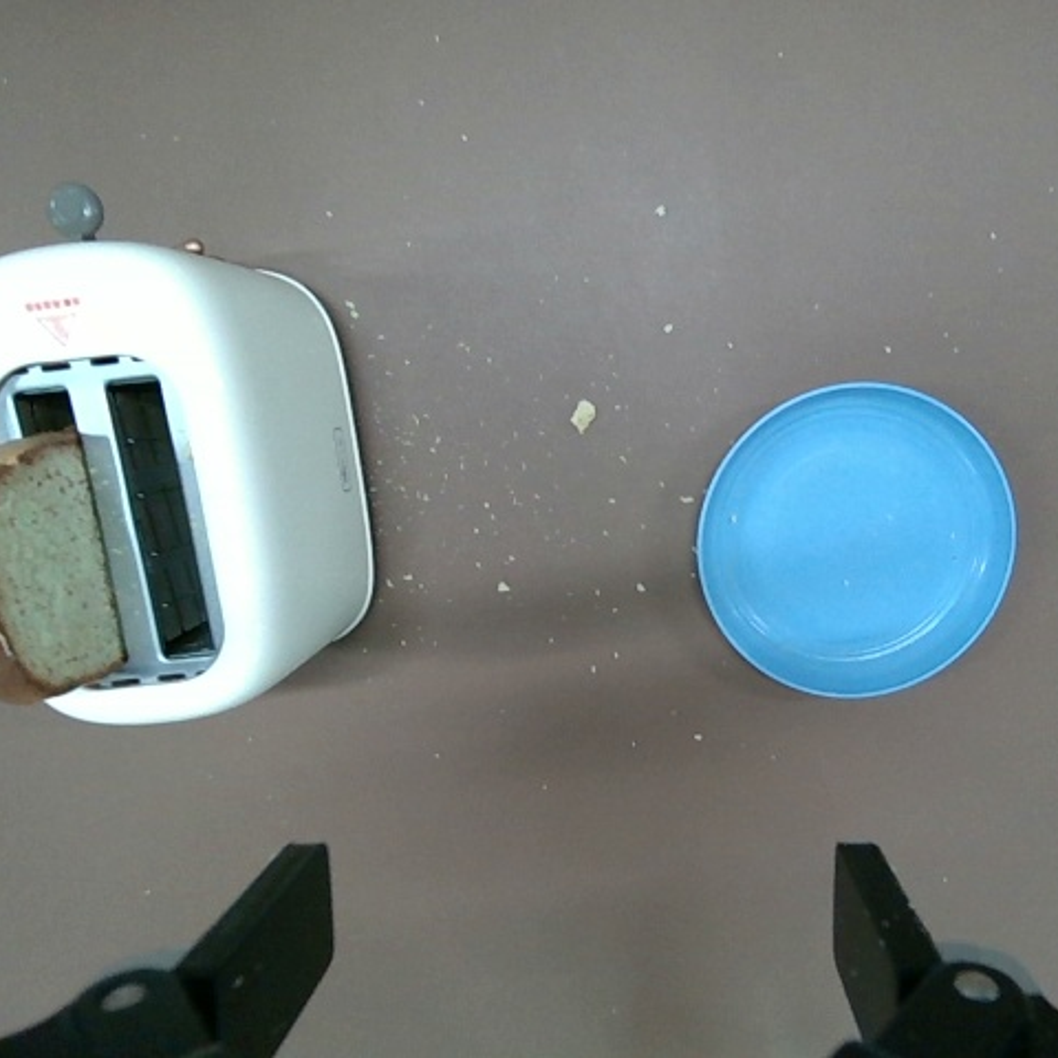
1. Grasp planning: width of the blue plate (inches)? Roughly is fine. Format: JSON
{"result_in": 8}
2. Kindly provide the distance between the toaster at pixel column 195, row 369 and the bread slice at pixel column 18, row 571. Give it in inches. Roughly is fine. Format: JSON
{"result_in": 4}
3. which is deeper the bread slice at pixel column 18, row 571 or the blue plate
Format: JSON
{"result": "blue plate"}
